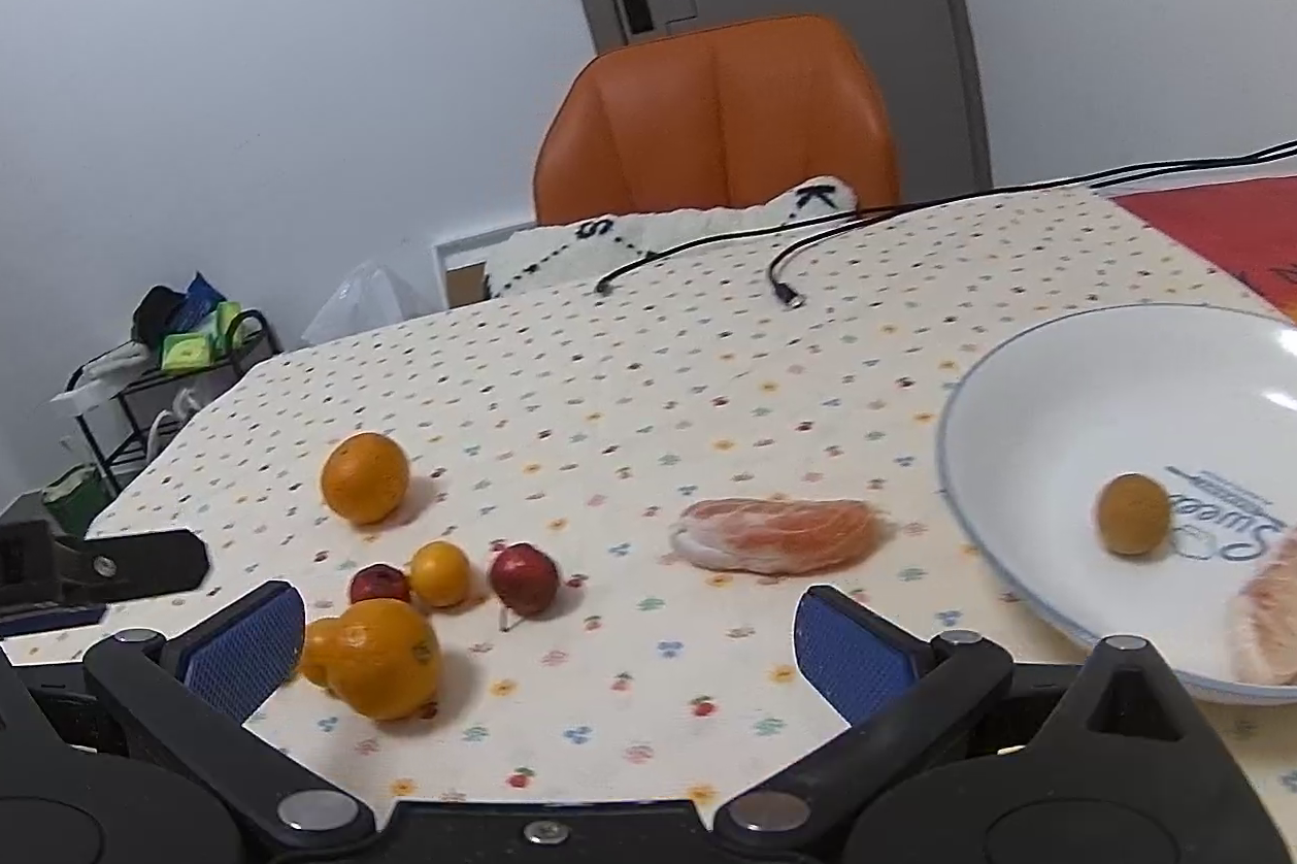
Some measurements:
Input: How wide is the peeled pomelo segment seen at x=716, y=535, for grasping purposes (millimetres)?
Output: Something like 25 millimetres.
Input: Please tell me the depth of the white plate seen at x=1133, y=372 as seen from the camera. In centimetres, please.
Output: Roughly 24.5 centimetres from the viewpoint.
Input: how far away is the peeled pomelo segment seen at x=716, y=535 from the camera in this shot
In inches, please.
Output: Looks like 10.1 inches.
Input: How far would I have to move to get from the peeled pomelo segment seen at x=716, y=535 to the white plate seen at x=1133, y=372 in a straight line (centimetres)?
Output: I get 18.8 centimetres.
